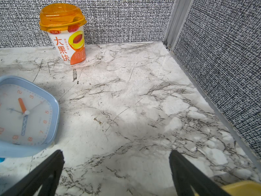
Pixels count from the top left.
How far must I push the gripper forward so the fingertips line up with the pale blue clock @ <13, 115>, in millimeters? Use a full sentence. Measured along the approach axis, the fingertips are short of the pale blue clock @ <13, 115> by 42 millimeters.
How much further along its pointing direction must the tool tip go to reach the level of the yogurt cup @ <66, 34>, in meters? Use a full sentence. Looking down the gripper's axis, the fingertips are behind the yogurt cup @ <66, 34> by 0.208 meters.
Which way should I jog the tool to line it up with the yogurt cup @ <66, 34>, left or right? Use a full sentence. With respect to the fingers, the yogurt cup @ <66, 34> is located on the left.
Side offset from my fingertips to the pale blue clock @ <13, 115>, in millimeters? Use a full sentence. The side offset from the fingertips to the pale blue clock @ <13, 115> works out to 123 millimeters to the left.
